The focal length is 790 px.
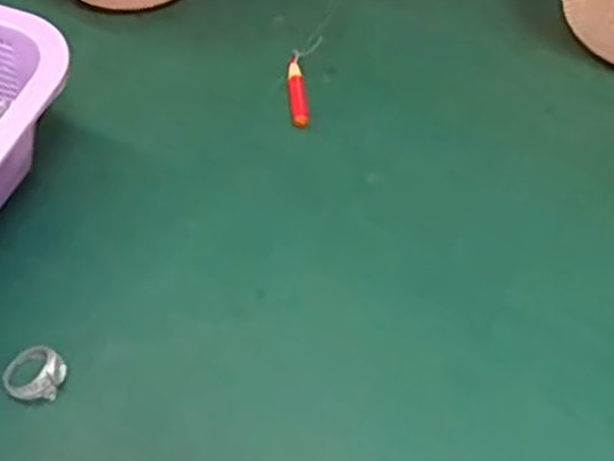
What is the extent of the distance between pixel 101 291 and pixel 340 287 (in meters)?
0.12

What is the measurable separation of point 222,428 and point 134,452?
0.124 ft

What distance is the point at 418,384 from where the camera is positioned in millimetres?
363

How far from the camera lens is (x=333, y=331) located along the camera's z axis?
1.240 feet

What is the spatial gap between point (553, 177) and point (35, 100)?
272mm

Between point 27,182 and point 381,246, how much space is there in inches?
7.46

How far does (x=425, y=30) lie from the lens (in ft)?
1.70

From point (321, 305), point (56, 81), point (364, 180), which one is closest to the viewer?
point (56, 81)

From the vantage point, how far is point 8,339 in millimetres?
356

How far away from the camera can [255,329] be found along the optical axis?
377mm

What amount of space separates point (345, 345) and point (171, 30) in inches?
9.96

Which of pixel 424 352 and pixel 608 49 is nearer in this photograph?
pixel 424 352

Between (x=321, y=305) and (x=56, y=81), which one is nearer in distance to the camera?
(x=56, y=81)

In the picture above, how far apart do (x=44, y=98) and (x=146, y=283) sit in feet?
0.33

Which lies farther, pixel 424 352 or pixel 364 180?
pixel 364 180

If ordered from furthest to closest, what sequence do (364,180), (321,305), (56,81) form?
(364,180)
(321,305)
(56,81)

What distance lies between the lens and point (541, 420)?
35.4 centimetres

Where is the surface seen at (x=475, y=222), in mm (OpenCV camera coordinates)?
(88, -5, 418)

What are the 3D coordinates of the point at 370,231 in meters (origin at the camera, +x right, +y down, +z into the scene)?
(0.033, 0.000, 0.417)

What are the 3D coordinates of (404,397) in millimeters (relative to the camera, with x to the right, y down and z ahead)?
(43, 73, 359)

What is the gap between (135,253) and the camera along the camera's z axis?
396mm

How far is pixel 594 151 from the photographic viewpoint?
1.466 feet

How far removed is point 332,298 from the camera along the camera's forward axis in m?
0.39
